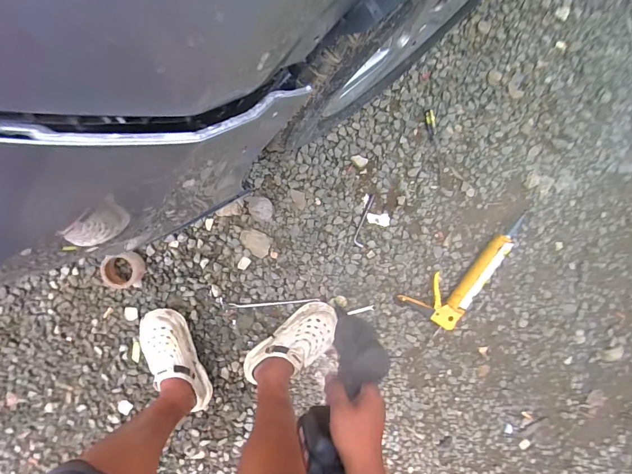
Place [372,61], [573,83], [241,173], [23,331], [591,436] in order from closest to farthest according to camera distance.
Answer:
[241,173] < [372,61] < [573,83] < [23,331] < [591,436]

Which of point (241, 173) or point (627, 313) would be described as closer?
point (241, 173)

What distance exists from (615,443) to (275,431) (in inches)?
43.55

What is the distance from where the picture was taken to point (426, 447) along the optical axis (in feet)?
3.574

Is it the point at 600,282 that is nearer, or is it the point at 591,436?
the point at 600,282

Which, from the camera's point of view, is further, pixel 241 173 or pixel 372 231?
pixel 372 231

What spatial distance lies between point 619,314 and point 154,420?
1249mm

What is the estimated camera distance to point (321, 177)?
95.7 centimetres

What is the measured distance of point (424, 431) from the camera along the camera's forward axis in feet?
3.547

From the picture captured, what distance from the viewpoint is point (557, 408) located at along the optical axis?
3.550ft

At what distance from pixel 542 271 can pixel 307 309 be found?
0.645m

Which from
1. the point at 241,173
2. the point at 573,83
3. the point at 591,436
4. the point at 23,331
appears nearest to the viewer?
the point at 241,173

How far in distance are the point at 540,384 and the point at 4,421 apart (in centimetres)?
153.5

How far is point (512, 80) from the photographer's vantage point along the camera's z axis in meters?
0.911

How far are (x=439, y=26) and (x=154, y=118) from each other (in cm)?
73.8

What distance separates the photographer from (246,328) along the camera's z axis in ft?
3.342

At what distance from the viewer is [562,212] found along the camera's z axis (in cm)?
96.7

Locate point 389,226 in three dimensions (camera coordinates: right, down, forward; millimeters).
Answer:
(196, -29, 981)

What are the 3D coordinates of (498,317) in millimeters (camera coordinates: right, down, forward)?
(513, 225, 1025)

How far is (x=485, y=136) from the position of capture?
0.936m

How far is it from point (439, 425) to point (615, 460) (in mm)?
571

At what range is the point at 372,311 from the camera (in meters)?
1.019

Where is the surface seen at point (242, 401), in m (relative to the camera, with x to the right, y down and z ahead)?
(-0.211, 0.474, 1.053)
